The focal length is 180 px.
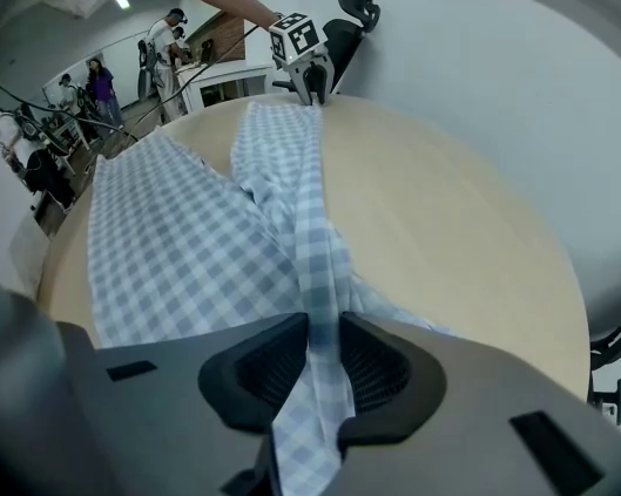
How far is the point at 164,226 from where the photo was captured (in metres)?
0.161

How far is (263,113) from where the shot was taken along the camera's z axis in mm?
320

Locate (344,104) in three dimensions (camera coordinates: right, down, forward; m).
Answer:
(0.084, -0.372, 0.370)

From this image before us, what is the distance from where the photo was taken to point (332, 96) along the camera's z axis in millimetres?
412

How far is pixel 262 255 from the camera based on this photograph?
0.481ft

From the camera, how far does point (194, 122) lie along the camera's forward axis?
0.306 metres

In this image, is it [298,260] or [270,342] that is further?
[298,260]

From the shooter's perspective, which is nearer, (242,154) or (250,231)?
(250,231)

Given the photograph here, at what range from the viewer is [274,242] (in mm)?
153

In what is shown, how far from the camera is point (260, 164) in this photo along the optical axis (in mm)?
217

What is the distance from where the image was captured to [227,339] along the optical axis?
0.075 m

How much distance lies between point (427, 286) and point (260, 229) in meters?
0.160

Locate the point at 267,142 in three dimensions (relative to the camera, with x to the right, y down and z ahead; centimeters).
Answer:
(-7.2, -16.5, 25.0)

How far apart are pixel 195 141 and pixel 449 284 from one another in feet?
1.389

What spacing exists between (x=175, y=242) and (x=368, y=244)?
185 millimetres

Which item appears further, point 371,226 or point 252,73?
point 252,73

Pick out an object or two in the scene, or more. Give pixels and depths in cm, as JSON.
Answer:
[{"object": "checked cloth", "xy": [304, 235], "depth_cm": 15.2}]

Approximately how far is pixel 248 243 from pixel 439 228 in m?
0.204
